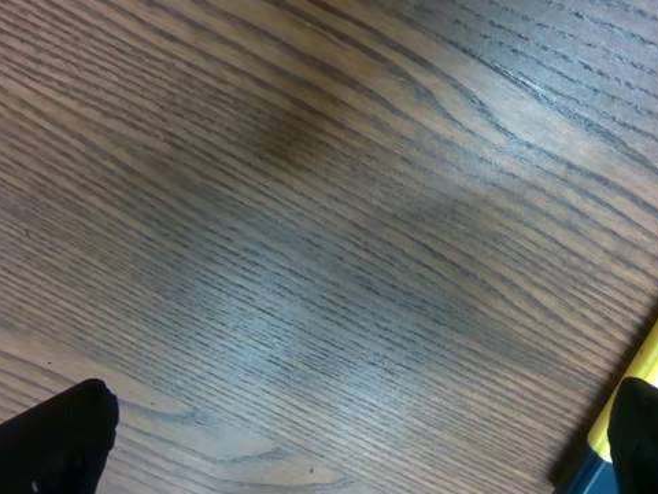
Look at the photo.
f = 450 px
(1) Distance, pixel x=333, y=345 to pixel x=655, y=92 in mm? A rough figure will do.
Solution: 129 millimeters
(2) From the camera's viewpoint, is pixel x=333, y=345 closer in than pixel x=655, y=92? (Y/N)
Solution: N
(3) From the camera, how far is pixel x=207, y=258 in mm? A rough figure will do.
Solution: 160 millimeters
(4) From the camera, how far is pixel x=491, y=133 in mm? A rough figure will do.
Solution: 131 millimeters
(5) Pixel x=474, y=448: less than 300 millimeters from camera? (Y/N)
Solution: Y
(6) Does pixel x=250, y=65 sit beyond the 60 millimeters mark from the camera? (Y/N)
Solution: Y
